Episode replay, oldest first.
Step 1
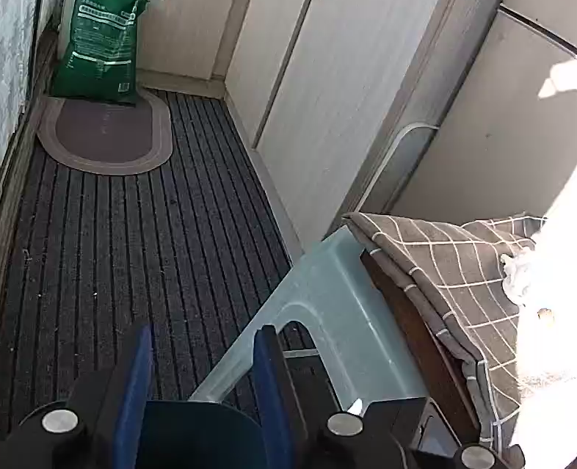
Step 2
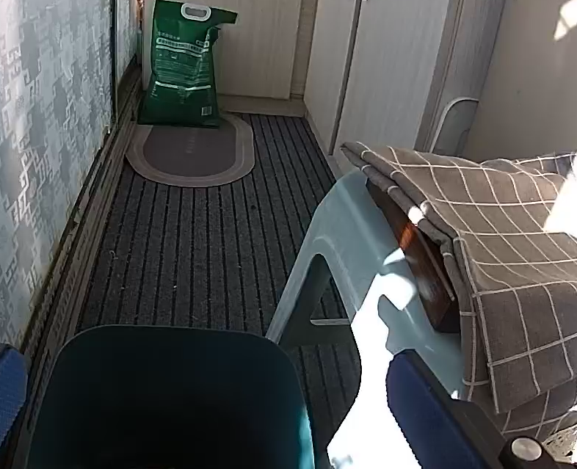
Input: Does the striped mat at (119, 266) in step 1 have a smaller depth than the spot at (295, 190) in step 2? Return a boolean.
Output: True
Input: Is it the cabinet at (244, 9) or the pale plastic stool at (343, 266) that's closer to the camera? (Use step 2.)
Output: pale plastic stool
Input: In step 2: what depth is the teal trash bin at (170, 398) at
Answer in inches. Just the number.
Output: 18.2
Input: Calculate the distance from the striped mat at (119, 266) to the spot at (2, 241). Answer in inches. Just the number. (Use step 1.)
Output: 9.1
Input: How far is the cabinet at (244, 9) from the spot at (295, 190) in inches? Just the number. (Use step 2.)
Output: 26.5
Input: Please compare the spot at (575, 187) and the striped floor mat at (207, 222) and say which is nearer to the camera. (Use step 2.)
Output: spot at (575, 187)
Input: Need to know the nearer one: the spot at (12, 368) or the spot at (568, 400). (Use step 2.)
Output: spot at (12, 368)
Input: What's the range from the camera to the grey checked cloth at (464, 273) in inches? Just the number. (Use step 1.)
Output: 15.0
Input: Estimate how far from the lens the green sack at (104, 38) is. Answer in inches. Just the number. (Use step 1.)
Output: 45.4
